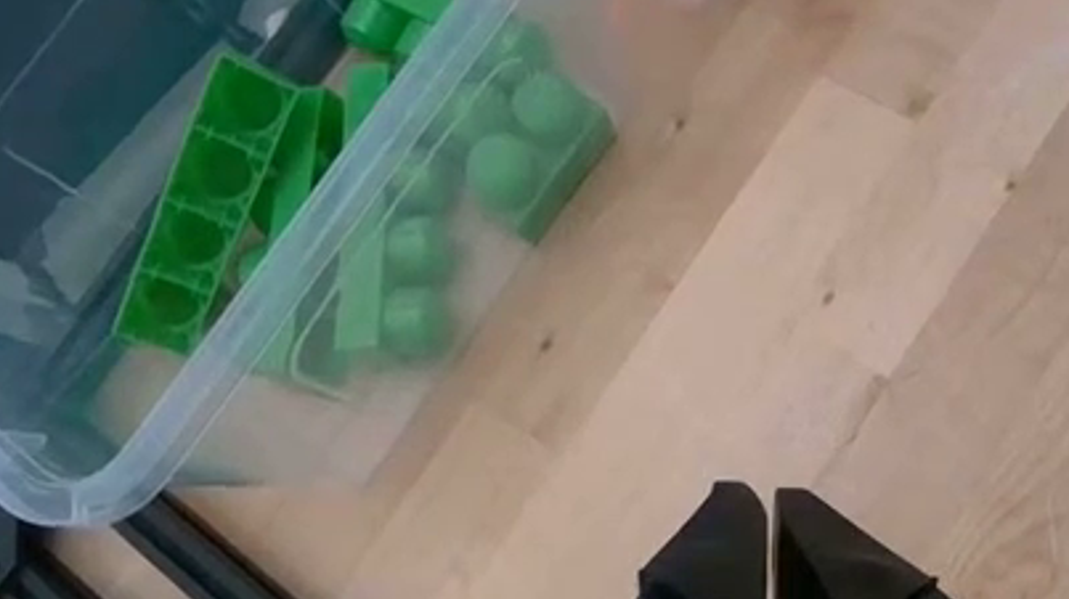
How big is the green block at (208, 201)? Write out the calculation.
Actual size ≈ 12.9 cm
Endpoints: (155, 342), (259, 67)
Size in pixels = √((259 − 155)² + (342 − 67)²) = 294 px
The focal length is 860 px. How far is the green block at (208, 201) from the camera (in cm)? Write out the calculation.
Distance = focal length × actual size / size in pixels = 860 × 12.9 / 294 = 37.7 cm
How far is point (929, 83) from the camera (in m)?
0.357
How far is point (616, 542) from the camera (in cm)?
34.5
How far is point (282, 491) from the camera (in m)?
0.380
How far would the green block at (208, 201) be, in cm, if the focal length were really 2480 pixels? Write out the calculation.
Distance = focal length × actual size / size in pixels = 2480 × 12.9 / 294 = 108.8 cm
